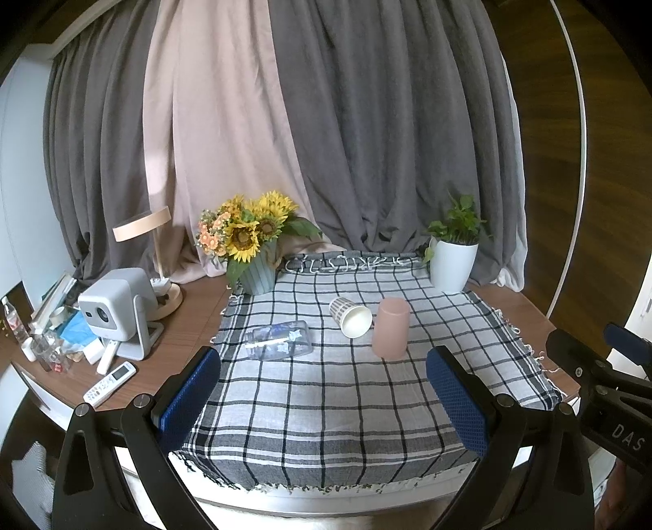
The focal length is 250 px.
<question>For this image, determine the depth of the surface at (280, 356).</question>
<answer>Somewhere near 17.7 inches.</answer>
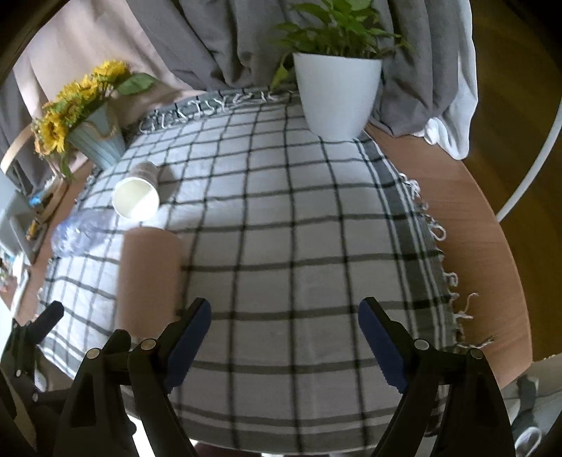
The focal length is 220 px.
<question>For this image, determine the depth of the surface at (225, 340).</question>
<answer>Somewhere near 7.4 inches.</answer>
